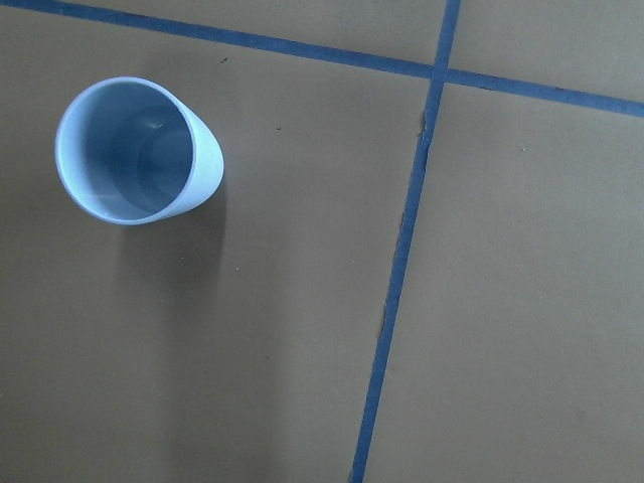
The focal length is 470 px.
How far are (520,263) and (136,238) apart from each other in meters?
0.294

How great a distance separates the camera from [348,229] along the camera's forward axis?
13.91 inches

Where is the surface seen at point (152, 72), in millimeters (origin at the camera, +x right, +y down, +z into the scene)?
(-128, -126, 349)

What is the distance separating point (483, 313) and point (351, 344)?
103mm

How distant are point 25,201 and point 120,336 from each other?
0.419ft

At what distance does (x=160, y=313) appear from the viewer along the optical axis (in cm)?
36.3

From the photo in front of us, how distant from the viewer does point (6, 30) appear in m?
0.350

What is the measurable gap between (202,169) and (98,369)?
20.5 cm

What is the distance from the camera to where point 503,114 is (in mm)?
342

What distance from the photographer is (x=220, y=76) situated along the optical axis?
34.8 cm

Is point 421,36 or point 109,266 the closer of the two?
point 421,36

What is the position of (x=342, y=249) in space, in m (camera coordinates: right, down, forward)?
(0.015, 0.007, 0.355)

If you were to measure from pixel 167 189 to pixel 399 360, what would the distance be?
0.719 ft

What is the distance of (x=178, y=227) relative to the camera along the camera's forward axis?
0.358 metres

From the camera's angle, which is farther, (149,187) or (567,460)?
(567,460)

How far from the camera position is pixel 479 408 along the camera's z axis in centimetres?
36.1

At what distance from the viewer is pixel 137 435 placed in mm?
372

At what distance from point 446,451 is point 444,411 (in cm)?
3.3

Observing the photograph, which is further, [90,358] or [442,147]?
[90,358]

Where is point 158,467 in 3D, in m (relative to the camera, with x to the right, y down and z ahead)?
(-0.132, 0.183, 0.373)

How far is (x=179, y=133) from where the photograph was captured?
33.9cm
